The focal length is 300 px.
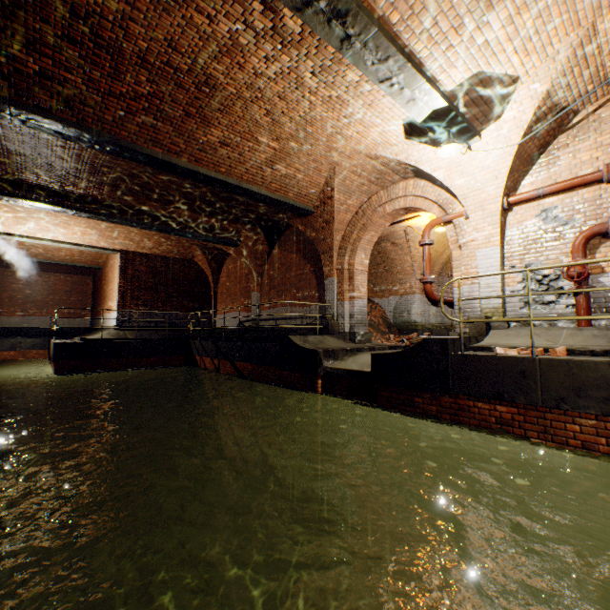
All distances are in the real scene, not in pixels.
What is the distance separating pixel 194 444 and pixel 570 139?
15.3 meters

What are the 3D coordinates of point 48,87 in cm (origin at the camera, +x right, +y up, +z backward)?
(-442, 375, -525)

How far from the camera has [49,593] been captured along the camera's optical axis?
6.73m

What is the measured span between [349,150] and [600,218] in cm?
521

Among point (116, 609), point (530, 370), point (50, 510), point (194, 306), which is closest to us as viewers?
point (530, 370)

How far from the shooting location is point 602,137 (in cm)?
570

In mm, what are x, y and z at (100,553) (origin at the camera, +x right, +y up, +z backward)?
(-5326, -6468, -7945)

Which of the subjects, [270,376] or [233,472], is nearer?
[270,376]

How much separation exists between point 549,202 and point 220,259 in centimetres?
1457

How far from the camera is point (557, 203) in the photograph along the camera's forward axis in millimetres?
6152

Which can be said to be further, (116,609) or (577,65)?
(116,609)

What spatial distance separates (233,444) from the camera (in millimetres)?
11000

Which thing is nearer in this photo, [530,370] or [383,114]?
[530,370]

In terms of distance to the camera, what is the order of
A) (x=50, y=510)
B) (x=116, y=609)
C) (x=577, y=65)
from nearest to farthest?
(x=577, y=65), (x=116, y=609), (x=50, y=510)

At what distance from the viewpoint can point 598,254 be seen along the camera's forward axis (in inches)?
222

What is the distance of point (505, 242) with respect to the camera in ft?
22.3

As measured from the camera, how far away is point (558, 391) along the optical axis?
13.7ft

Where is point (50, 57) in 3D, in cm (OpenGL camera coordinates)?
(-403, 391, -482)

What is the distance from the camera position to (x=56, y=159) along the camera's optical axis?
308 inches

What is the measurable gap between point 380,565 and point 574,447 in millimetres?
4352

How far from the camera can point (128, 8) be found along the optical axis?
13.6 feet

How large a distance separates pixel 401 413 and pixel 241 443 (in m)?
6.73

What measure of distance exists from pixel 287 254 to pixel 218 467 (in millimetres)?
8600
